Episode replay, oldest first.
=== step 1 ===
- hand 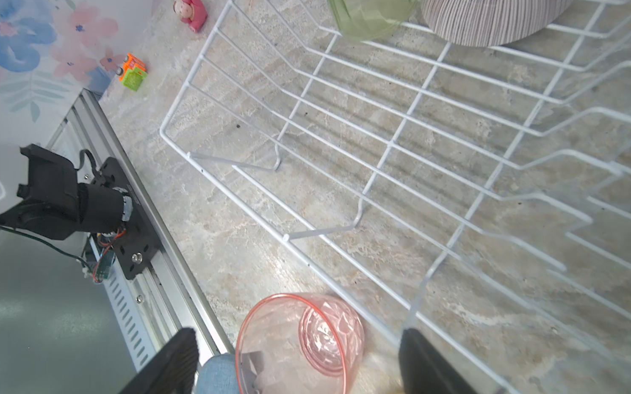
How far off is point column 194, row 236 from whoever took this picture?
36.0 cm

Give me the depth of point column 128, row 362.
36.5 cm

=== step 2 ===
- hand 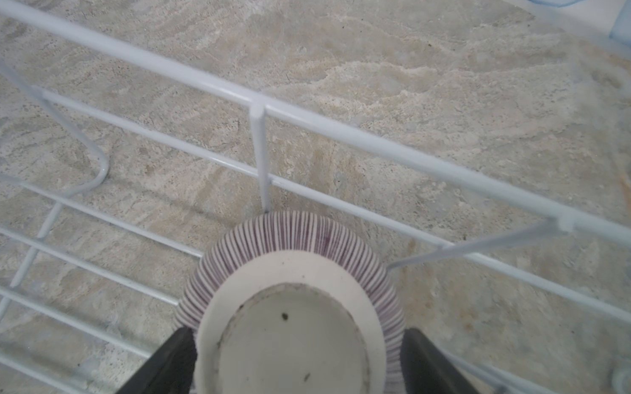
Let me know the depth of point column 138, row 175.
17.9 cm

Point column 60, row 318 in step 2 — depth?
15.3 cm

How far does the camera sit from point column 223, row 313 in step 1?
32.4 cm

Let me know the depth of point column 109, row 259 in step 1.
41.0 cm

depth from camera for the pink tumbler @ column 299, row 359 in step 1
28.2 cm

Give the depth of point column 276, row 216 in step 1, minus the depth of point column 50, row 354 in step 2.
16.0 cm

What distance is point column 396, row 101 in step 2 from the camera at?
20.7 cm

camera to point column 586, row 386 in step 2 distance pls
18.6 cm

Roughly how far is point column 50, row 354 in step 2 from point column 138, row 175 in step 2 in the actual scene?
10.6 cm

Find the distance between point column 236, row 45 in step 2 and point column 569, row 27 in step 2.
26.6 cm

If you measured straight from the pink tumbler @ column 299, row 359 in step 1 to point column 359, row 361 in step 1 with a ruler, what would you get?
6.1 cm

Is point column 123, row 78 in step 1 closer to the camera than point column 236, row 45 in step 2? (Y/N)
N

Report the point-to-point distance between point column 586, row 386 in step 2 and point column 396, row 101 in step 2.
19.9 cm

